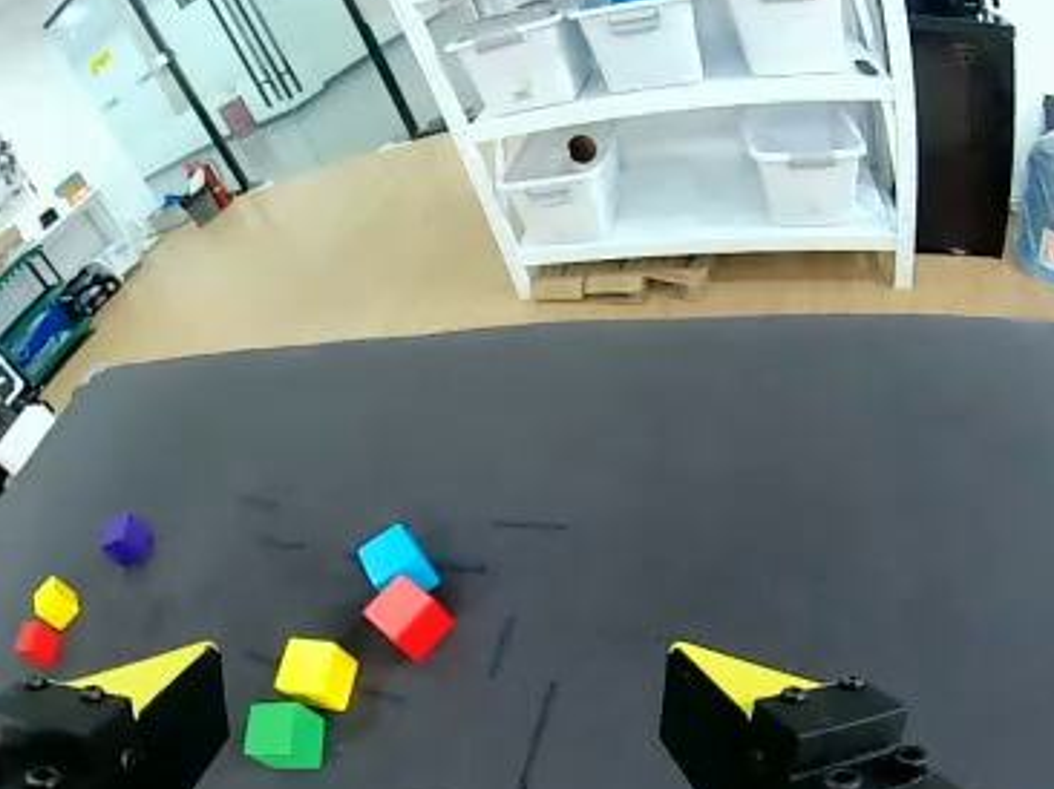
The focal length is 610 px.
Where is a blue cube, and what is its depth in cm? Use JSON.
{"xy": [393, 554], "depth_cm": 33.1}
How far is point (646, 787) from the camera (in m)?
0.22
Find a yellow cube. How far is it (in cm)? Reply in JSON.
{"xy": [315, 675], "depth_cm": 29.4}
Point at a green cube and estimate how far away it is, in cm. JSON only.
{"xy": [283, 732], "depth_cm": 27.6}
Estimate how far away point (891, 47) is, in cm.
84.0
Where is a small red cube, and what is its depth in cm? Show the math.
Pixel: (404, 611)
Edge pixels: (383, 590), (435, 643)
Size in the image = √((435 - 383)² + (643 - 590)²) = 74 px
Real size ≈ 3.9 cm
Distance = focal length × real size / size in the image = 610 × 3.9 / 74 = 32.1 cm
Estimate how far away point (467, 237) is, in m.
2.22
